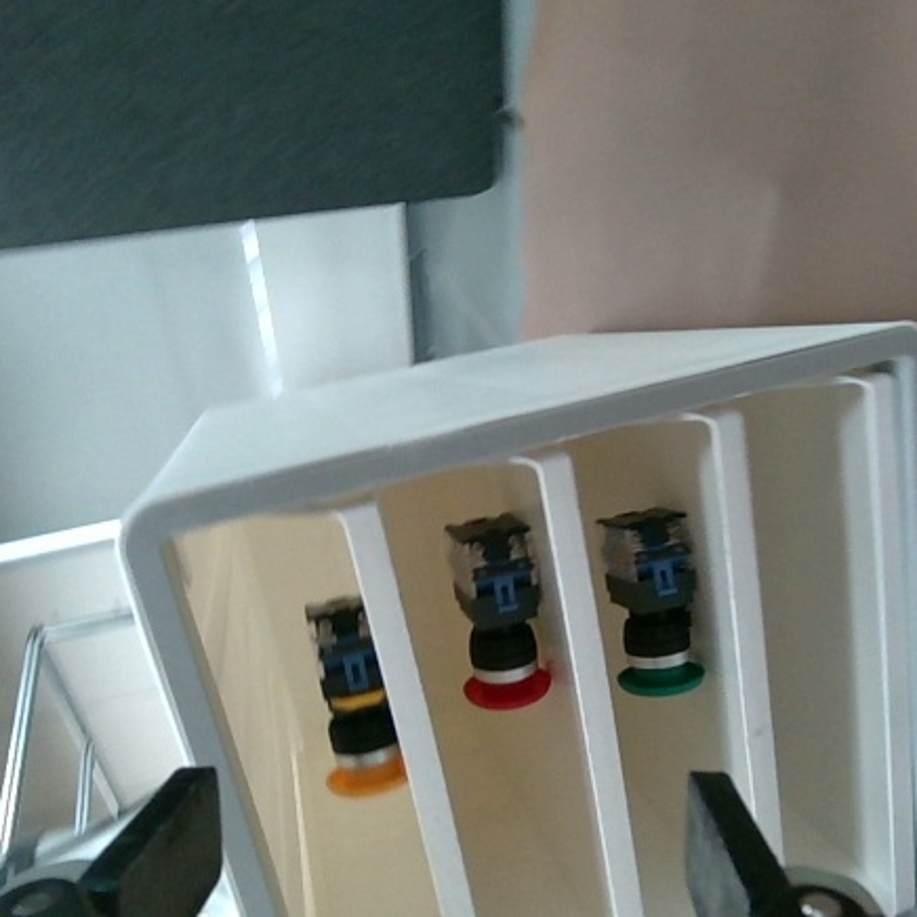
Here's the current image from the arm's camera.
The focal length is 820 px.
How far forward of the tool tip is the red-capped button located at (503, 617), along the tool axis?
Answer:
~17.6 centimeters
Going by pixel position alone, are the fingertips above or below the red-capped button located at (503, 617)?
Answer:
below
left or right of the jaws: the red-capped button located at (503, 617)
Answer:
right
